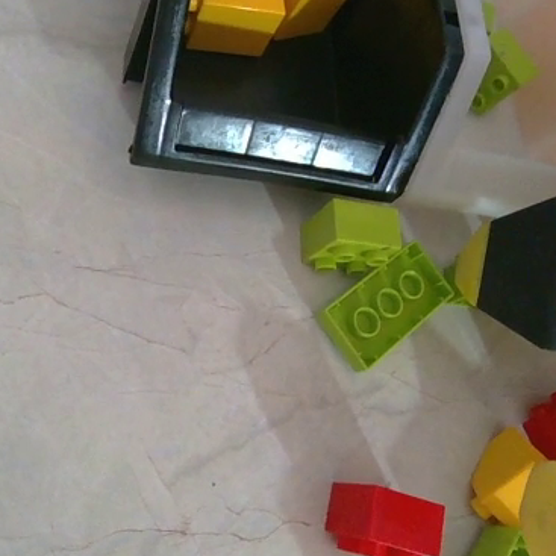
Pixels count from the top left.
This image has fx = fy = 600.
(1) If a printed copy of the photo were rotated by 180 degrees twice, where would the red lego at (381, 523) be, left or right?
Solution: Right.
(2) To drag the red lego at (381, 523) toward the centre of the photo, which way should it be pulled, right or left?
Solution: Left.
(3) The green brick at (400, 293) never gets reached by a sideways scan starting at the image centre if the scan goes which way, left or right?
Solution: Left.
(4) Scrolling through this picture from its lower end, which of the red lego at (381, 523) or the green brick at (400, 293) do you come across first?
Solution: The red lego.
